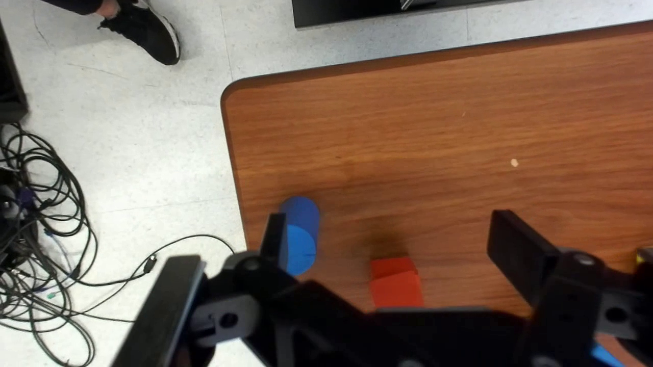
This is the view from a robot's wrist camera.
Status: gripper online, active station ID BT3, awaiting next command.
1. Report the depth value at the spot at x=359, y=201. Answer in cm. Just the number.
26.4
2. How much distance separates the camera from the spot at x=129, y=177, in cm? Just the number.
105.7
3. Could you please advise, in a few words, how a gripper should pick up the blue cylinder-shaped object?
Grip gently around its sides.
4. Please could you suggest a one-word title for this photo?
Workspace
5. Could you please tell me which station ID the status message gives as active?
The active station ID is BT3.
6. need distance the black shoe near x=145, y=32 to the pale floor near x=168, y=142
Answer in cm. Just the number.
28.2
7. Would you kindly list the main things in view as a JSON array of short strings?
["wooden tabletop", "blue cylinder", "red block", "black gripper", "black cables", "black shoe", "pale floor"]
